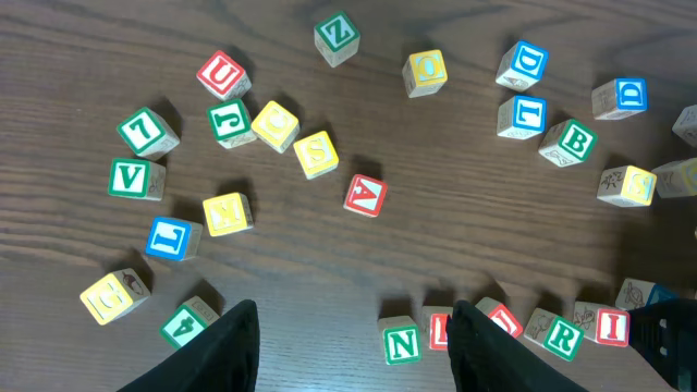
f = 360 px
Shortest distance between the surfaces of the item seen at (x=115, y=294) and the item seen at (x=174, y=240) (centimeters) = 2.5
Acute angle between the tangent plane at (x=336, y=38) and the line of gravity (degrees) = 89
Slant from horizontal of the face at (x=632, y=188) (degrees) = 2
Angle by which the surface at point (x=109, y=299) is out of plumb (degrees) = 89
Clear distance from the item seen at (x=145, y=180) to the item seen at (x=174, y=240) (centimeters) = 1.7
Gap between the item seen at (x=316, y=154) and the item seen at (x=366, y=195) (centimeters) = 1.7
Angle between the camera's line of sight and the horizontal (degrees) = 84
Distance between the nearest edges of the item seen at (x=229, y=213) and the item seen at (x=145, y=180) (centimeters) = 4.3
